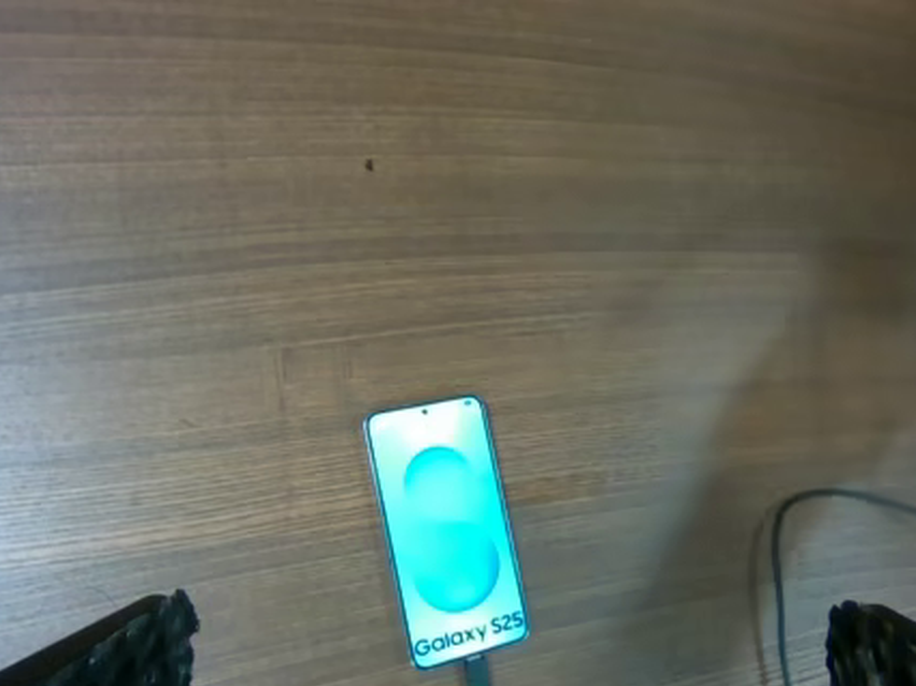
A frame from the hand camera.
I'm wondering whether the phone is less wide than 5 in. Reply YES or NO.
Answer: YES.
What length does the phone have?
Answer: 5.6 in.
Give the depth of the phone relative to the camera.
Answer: 15.7 in.
